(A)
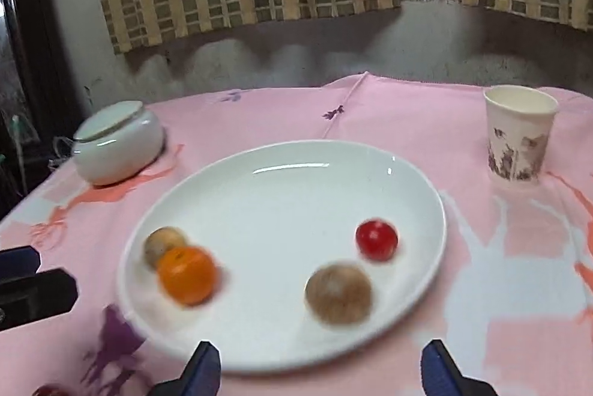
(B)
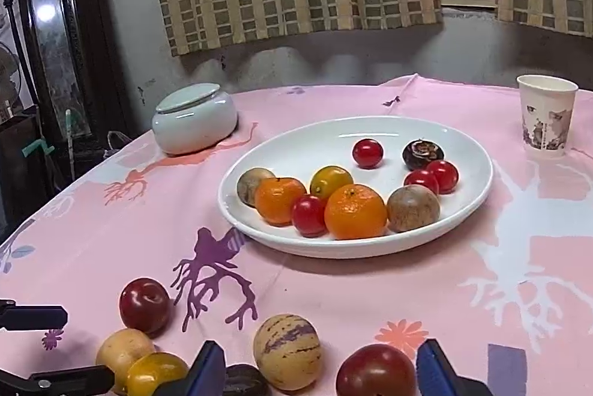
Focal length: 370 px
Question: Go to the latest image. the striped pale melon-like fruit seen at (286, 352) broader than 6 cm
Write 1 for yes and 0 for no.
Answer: 0

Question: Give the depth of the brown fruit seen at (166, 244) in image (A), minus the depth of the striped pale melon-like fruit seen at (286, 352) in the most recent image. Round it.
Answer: 9 cm

